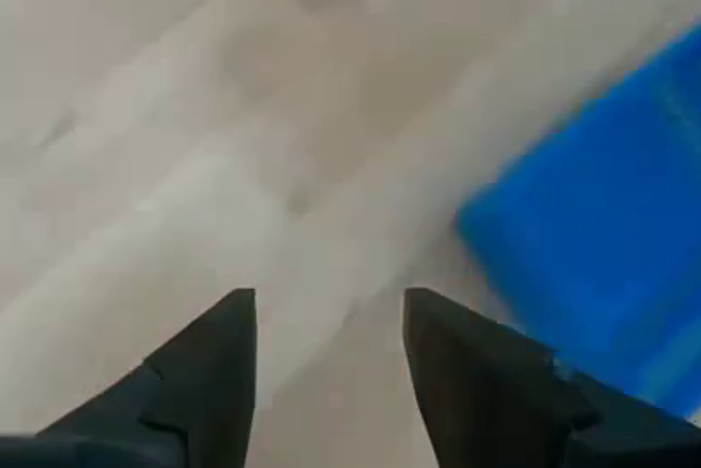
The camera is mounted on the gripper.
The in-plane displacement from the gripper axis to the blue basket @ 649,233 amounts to 173 mm to the right and 44 mm down.
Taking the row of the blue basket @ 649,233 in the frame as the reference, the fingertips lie below it.
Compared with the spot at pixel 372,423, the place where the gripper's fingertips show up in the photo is higher.
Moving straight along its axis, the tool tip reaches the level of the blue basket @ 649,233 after 164 mm.
